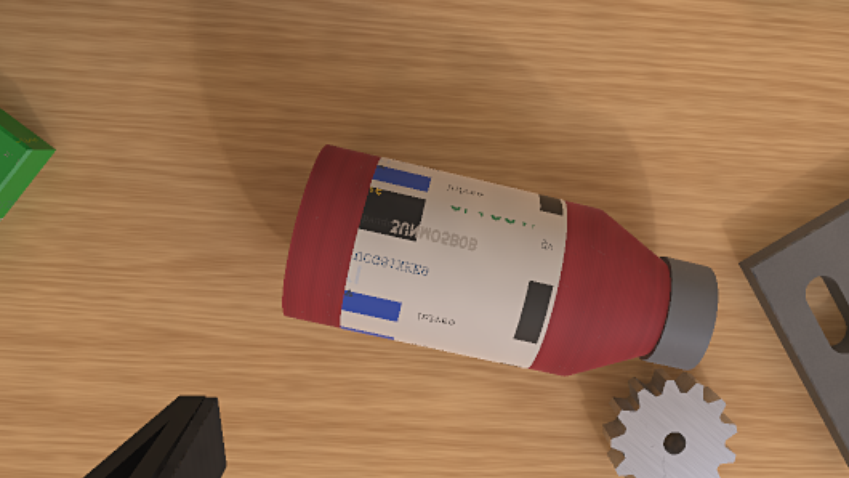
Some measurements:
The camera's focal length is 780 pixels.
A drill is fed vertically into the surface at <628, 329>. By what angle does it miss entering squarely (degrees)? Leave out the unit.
30
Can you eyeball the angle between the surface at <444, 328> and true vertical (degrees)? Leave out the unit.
53
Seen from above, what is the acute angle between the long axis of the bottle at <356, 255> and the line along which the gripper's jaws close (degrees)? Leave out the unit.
13
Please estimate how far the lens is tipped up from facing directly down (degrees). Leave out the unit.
6
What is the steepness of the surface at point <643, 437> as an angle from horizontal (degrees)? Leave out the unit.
0
